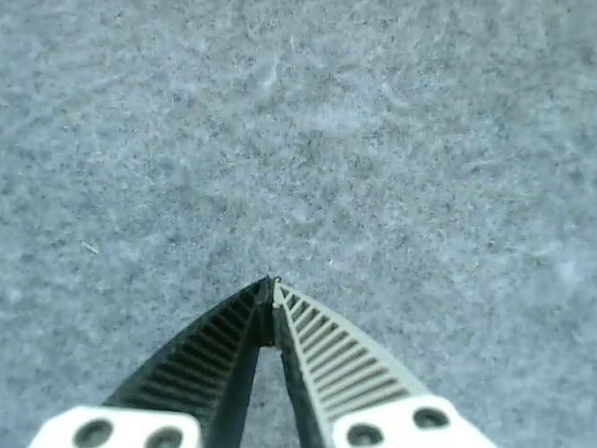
- the spot at pixel (586, 388) z distance from camera: 13.2 centimetres
- the spot at pixel (62, 120) camera distance: 14.0 centimetres
- true distance the spot at pixel (65, 381) to the spot at pixel (586, 388): 16.1 centimetres
